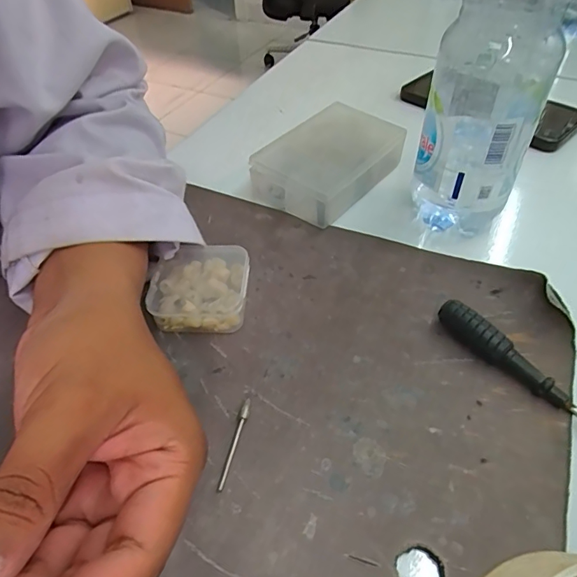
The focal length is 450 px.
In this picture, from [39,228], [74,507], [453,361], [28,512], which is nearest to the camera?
[28,512]

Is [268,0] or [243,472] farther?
[268,0]

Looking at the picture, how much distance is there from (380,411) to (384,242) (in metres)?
0.131

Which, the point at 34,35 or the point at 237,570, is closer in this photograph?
the point at 237,570

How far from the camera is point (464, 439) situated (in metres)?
0.220

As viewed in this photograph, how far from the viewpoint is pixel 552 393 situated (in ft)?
0.746

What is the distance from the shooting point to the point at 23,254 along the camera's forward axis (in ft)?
0.742

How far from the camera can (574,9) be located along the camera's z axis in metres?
0.565

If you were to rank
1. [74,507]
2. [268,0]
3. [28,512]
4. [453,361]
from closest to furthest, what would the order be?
[28,512] → [74,507] → [453,361] → [268,0]

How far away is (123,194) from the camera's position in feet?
0.765

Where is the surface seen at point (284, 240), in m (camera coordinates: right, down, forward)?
(-0.003, -0.034, 0.321)

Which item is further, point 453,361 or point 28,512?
point 453,361

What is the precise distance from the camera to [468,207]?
0.984 ft

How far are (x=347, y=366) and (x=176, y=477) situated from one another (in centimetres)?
12.0

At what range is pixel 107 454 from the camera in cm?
16.2

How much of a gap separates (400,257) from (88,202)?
0.647ft

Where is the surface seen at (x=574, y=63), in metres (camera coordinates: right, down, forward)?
(0.388, -0.305, 0.613)

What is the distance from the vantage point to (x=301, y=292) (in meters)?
0.292

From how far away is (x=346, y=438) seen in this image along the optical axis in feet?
0.727

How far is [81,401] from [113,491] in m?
0.037

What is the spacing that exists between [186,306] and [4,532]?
6.05 inches

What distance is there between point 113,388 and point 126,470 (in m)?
0.031

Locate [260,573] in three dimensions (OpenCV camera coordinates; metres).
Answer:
(-0.011, 0.115, 0.182)
